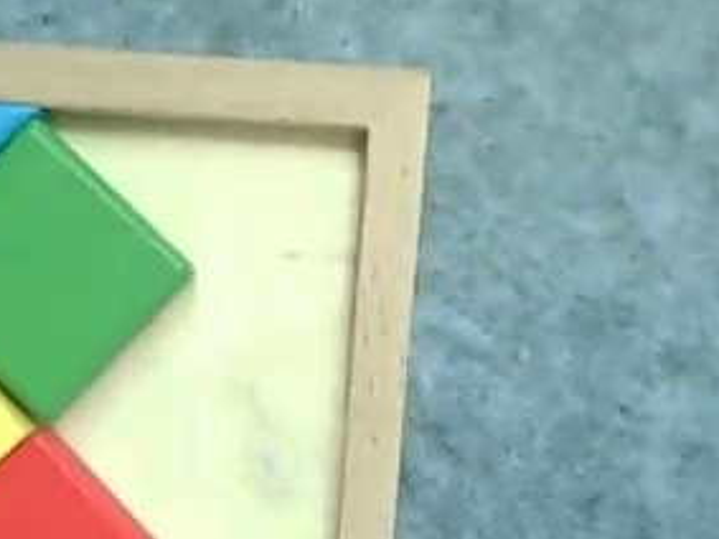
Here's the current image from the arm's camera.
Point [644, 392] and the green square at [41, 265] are 10.5 cm apart.
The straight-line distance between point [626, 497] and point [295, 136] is 8.5 cm.
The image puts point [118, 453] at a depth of 19.6 cm.
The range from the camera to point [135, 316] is 19.1 cm.
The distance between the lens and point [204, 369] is 19.7 cm.
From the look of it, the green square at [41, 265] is 19.1 cm from the camera.
